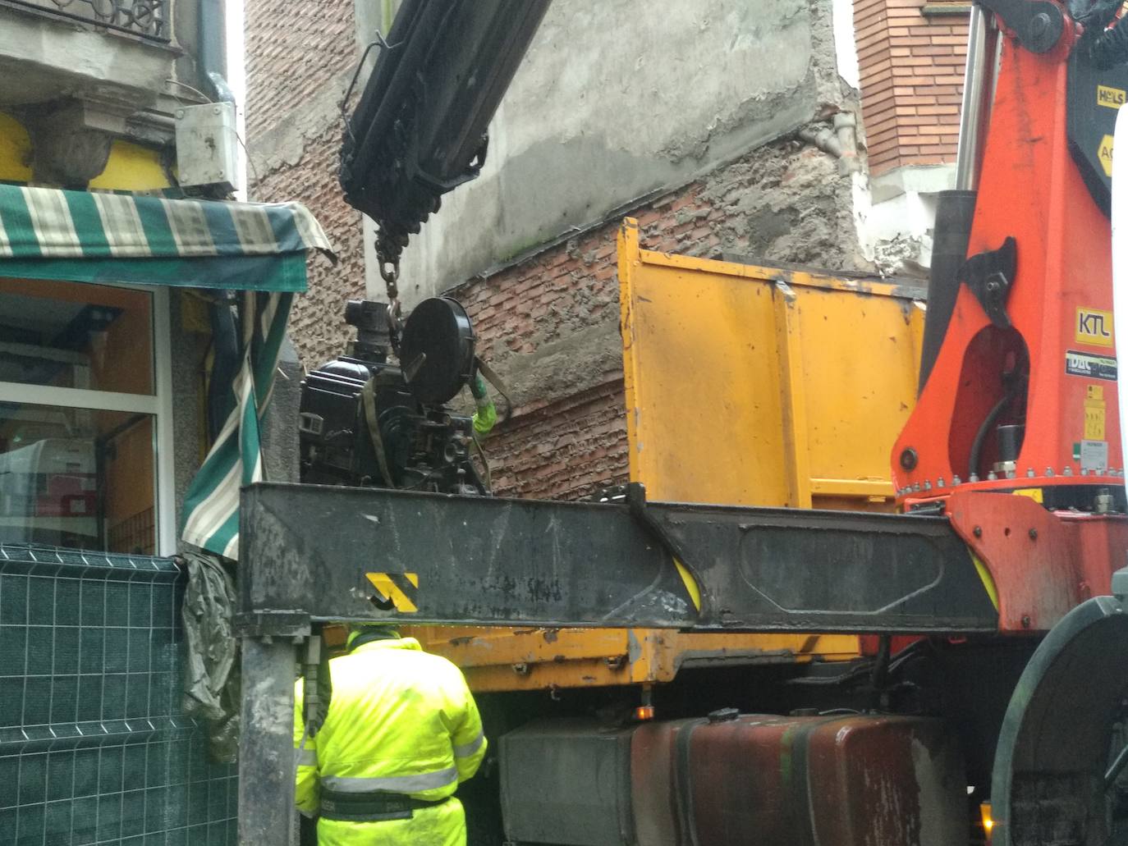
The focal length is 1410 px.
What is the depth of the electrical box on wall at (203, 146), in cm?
620.7
